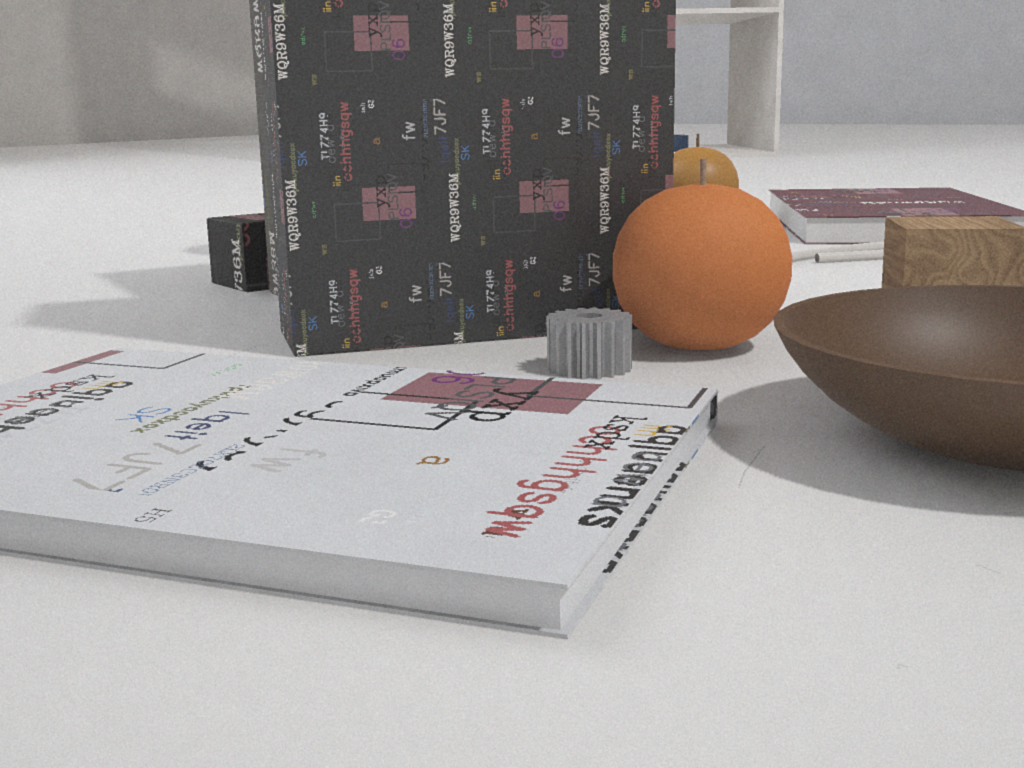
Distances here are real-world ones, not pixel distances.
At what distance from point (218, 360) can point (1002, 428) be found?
265 mm

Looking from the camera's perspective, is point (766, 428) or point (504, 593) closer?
point (504, 593)

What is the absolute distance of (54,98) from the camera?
286.6 centimetres

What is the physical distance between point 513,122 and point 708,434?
7.26 inches

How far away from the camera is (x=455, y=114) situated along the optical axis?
1.543 ft

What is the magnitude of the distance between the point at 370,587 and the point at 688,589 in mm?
68

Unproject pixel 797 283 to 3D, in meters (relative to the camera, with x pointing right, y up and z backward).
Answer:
(0.156, 0.055, -0.628)

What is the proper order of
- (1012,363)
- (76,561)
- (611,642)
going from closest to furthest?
(611,642)
(76,561)
(1012,363)

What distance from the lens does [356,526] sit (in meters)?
0.26

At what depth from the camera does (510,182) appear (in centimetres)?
48.4

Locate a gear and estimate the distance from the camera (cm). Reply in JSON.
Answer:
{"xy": [589, 343], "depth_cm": 42.7}

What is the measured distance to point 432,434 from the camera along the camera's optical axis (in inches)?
12.71

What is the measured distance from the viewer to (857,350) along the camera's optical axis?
0.39 metres

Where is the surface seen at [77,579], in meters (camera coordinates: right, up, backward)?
(-0.098, -0.044, -0.259)

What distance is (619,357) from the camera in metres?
0.43

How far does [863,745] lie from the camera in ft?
0.61

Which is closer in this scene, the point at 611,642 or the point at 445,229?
the point at 611,642

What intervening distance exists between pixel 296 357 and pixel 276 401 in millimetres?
116
